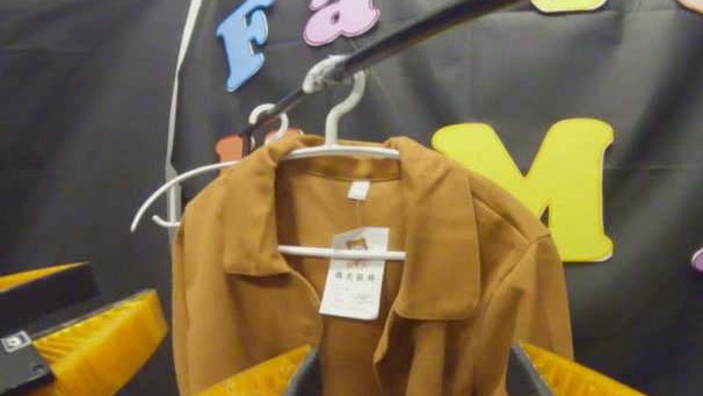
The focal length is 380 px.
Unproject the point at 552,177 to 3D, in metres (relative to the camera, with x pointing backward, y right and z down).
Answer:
(-0.600, 0.360, -0.045)

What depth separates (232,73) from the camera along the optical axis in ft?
3.266

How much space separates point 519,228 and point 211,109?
3.226 feet

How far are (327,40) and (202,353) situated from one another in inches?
32.27

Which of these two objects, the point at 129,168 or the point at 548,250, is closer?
the point at 548,250

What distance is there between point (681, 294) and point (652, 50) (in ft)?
1.843

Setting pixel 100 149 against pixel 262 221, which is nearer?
pixel 262 221

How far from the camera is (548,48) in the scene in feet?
2.050

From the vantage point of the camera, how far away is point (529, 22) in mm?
643

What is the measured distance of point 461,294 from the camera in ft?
0.873

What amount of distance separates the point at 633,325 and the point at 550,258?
0.504 metres

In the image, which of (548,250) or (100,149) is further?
(100,149)

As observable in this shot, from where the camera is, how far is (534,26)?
638mm

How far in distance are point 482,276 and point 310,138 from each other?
0.208m

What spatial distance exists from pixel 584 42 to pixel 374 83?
1.533 ft

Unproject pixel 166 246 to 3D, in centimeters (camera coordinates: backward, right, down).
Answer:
(-101.0, -56.0, 15.8)

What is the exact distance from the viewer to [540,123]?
0.623m

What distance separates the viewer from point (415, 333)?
0.906 feet

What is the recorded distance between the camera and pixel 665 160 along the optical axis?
0.501 meters

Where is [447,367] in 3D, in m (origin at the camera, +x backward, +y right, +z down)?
(-0.278, 0.076, 0.163)

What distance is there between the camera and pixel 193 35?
3.590 ft

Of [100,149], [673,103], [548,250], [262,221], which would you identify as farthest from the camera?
[100,149]

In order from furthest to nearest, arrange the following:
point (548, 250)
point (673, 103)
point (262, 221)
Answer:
point (673, 103), point (262, 221), point (548, 250)
